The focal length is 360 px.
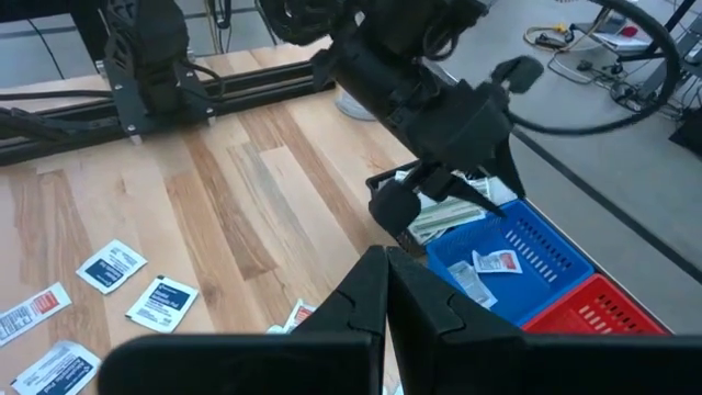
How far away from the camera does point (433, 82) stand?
0.279 metres

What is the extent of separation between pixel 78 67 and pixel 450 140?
2.538 m

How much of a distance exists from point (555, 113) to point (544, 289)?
2.279 meters

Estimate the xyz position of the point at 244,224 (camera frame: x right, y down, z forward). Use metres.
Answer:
(-0.130, 0.031, 0.435)

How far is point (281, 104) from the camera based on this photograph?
0.605 m

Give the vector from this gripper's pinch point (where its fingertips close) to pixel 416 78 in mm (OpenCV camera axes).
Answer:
(40, -111, 166)

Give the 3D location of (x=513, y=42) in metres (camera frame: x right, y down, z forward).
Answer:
(1.334, -1.282, 2.904)

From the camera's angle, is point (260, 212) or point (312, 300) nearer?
point (312, 300)

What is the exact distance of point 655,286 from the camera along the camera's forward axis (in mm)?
1503

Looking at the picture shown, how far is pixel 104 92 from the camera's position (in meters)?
0.556

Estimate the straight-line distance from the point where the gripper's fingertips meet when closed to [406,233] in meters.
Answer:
0.295

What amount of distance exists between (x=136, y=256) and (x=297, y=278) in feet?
0.585

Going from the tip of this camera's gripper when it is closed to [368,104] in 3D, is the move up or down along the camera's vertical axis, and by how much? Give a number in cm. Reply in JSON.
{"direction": "up", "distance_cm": 9.5}

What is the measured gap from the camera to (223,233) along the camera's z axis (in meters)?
0.423

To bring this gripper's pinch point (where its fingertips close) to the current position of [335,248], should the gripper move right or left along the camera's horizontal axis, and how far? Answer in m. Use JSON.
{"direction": "left", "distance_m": 0.030}

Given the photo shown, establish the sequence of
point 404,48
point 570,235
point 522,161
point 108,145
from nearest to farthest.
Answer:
point 404,48 < point 108,145 < point 570,235 < point 522,161

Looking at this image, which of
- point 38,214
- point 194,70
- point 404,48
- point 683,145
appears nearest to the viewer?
point 404,48

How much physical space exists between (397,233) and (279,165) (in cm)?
26.2

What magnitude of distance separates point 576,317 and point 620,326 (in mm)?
40

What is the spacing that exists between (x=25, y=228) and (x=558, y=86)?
2954 millimetres

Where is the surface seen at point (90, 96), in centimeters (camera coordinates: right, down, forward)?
(-40.5, -16.0, 55.0)

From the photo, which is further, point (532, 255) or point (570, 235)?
point (570, 235)

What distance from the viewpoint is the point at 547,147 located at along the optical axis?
206.5 centimetres

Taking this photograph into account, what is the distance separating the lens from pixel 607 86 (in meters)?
2.609

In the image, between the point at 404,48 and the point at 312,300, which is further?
the point at 312,300

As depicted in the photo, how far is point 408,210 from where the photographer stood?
299 millimetres

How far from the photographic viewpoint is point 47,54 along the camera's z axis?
210.0cm
